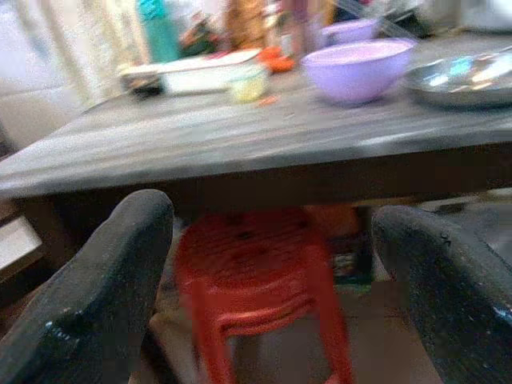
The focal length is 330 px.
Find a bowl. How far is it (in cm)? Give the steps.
Pixel: (358, 71)
Edges: (308, 79), (407, 65)
Span in pixels = sqrt((407 - 308)^2 + (79 - 65)^2) = 100 px
Actual span ≈ 12.2 cm
Distance = focal length * actual span / span in pixels = 330 * 12.2 / 100 = 40.3 cm
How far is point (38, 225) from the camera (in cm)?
45.6
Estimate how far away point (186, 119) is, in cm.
51.3
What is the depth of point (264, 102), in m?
0.521
